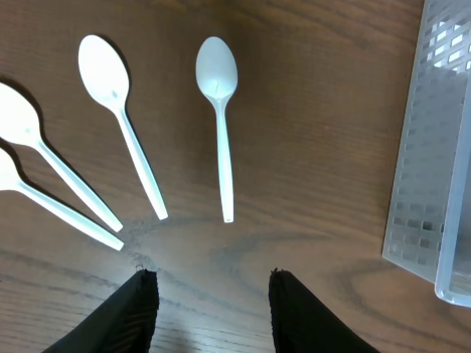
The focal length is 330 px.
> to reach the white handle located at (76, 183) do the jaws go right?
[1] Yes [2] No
[2] No
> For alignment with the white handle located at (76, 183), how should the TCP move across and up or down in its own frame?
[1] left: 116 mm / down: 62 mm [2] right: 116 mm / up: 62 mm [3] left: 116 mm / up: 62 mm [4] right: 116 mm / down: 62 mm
[1] left: 116 mm / down: 62 mm
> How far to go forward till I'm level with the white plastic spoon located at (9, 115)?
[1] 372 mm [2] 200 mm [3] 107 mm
[2] 200 mm
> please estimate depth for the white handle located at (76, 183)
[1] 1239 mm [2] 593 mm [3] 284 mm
[3] 284 mm
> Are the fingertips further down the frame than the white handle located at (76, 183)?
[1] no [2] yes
[2] yes
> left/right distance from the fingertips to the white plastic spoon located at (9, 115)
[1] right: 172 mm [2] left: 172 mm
[2] left: 172 mm
